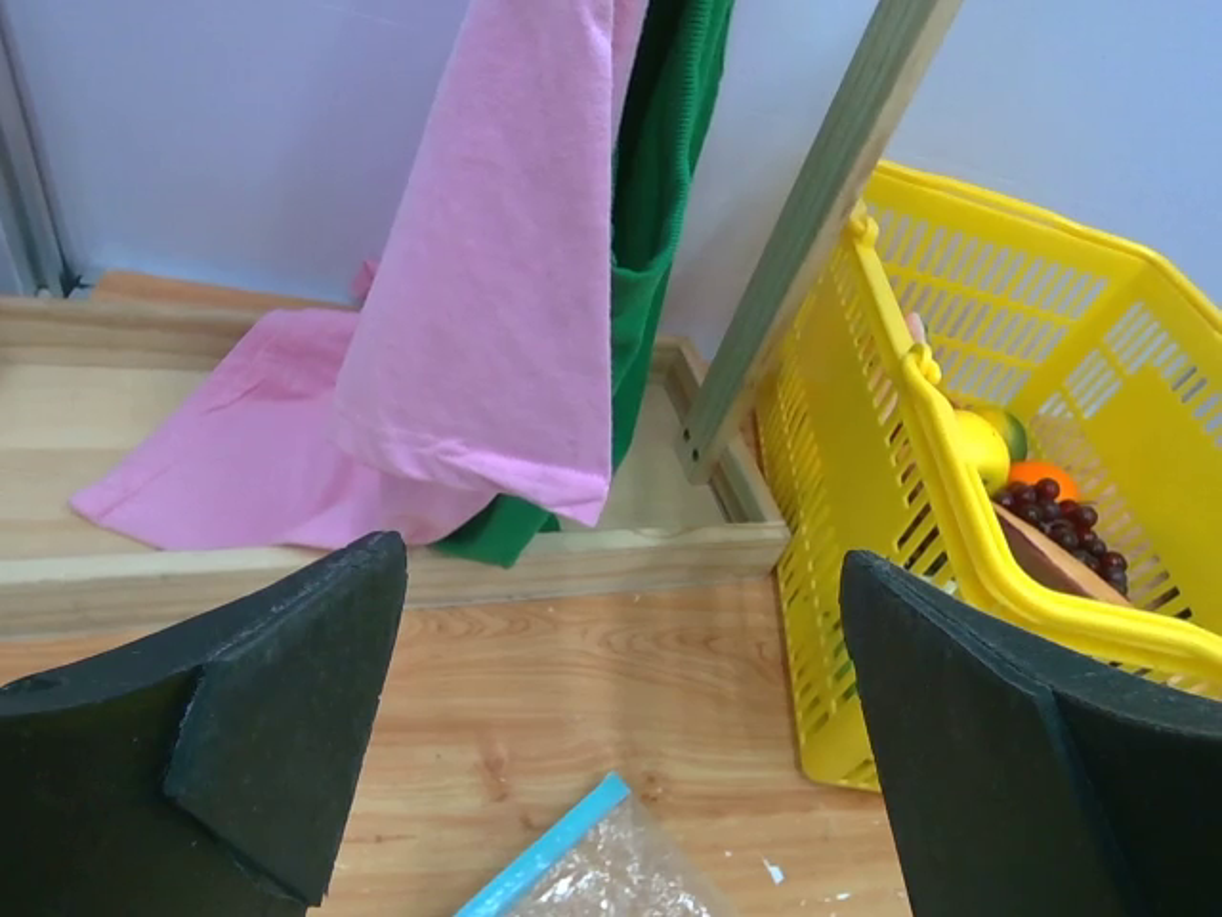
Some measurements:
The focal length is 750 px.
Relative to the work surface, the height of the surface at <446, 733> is 0 millimetres.
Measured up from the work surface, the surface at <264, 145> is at 115 millimetres.
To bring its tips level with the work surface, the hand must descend 308 millimetres.
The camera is 424 millimetres above the work surface.
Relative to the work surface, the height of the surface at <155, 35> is 179 millimetres.
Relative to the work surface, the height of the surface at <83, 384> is 0 millimetres.
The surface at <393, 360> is 236 millimetres above the work surface.
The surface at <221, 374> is 18 millimetres above the work surface.
